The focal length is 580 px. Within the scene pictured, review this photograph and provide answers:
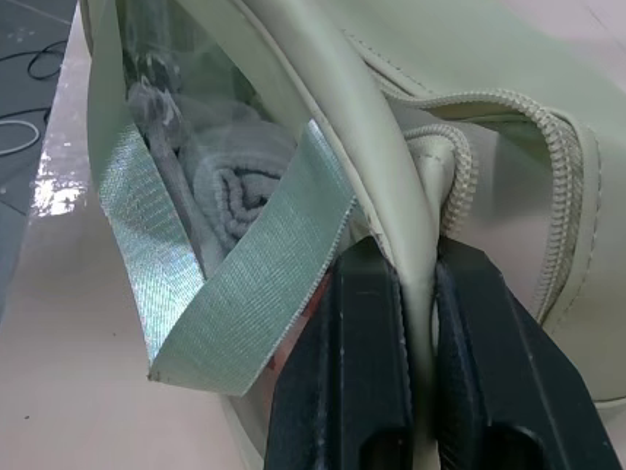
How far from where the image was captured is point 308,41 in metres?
0.097

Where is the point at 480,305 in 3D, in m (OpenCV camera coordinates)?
(0.021, 0.009, 0.071)

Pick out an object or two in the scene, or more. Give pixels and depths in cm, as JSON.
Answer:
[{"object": "zipper", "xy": [555, 186], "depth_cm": 9.1}]

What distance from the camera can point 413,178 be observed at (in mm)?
84

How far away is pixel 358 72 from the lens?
0.093 m

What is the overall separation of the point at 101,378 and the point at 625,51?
15.06 inches

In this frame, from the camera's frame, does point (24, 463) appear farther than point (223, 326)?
Yes

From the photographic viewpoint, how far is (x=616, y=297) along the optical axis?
0.100 metres

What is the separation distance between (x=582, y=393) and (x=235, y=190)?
13.6 cm

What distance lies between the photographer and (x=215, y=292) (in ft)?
0.365

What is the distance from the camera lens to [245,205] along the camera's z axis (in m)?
0.182

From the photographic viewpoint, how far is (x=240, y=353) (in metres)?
0.114

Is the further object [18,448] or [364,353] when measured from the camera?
[18,448]

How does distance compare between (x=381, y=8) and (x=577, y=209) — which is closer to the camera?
(x=577, y=209)

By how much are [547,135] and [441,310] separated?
3.6cm

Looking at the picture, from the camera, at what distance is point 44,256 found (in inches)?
11.02

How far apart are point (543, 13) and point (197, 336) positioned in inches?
15.72

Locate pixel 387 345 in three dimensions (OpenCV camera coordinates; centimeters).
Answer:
(0.9, 1.2, 6.7)
